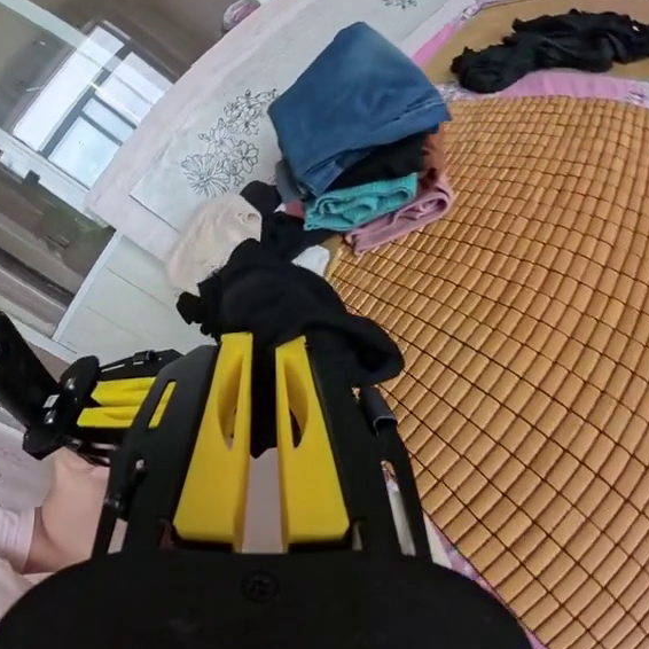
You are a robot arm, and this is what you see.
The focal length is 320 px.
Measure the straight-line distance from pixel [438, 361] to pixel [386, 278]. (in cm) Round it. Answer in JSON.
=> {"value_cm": 22}
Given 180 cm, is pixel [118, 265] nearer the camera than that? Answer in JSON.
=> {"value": true}
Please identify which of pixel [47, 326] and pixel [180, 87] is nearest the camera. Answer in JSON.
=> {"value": "pixel [180, 87]"}
